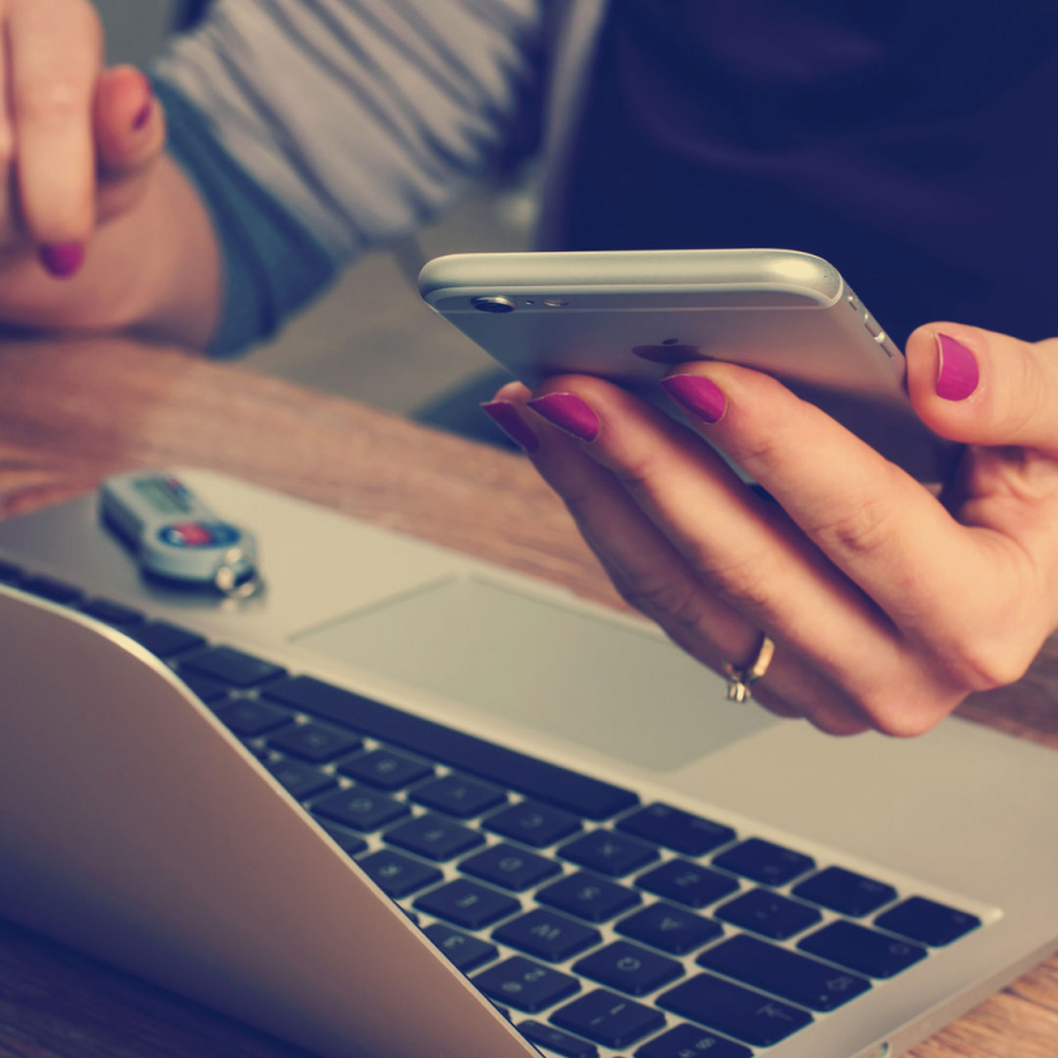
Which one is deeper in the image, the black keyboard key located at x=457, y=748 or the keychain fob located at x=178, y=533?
The keychain fob.

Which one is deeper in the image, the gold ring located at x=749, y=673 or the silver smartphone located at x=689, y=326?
The gold ring.

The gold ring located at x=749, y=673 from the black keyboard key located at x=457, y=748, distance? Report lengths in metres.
0.055 metres.

